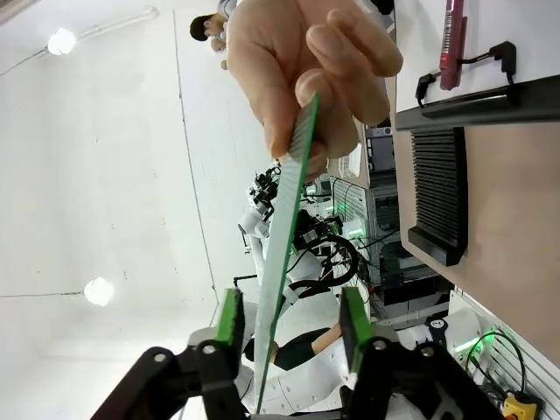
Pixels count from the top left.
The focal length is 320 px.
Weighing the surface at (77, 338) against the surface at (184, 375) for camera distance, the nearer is the surface at (184, 375).
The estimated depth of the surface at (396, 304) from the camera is 2.35 m.
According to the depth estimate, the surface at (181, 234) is 4.98 m from the camera.
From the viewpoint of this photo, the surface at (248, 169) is 4.92 m away.
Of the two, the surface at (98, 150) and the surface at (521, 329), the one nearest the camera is the surface at (521, 329).
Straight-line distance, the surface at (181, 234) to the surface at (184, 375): 5.14 m.
